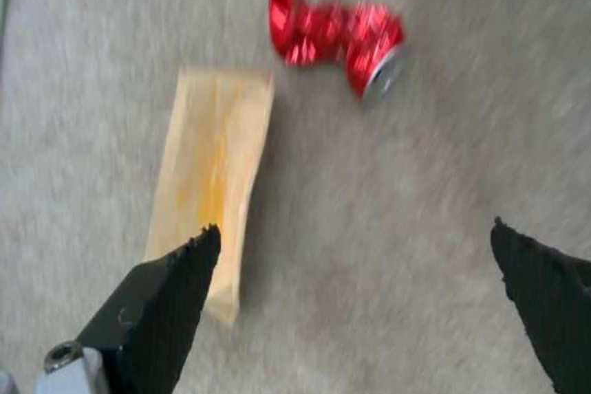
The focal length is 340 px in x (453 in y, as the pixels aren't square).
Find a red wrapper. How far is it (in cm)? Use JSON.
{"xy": [361, 37], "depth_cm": 27.4}
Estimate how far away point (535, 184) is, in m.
0.287
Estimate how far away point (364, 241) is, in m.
0.309
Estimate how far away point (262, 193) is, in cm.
33.1
